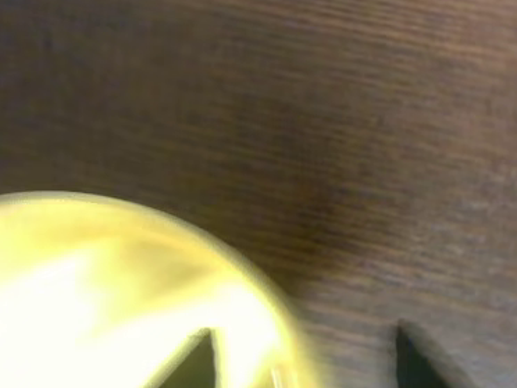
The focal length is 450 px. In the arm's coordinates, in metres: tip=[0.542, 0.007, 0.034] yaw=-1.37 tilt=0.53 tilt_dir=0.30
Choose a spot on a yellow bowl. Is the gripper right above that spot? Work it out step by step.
Yellow bowl: at (36, 301)
Going straight down, the gripper lands at: (301, 317)
Error right in the picture ≈ -0.074 m
Error up in the picture ≈ 0.006 m
Picture right, in the arm's axes = (cos(yaw), sin(yaw)) = (cos(-1.37), sin(-1.37)) = (0.199, -0.980)
Picture up, in the arm's axes = (-sin(yaw), cos(yaw)) = (0.980, 0.199)
Move = error right · picture right + error up · picture up = -0.074 · (0.199, -0.980) + 0.006 · (0.980, 0.199) = (-0.009, 0.074) m
New position = tip + move = (0.542, 0.007) + (-0.009, 0.074) = (0.533, 0.081) m
Length of the move = √((-0.009)² + 0.074²) = 0.075 m
Lined up (within 0.02 m)? 0.075 ≥ 0.02, so no
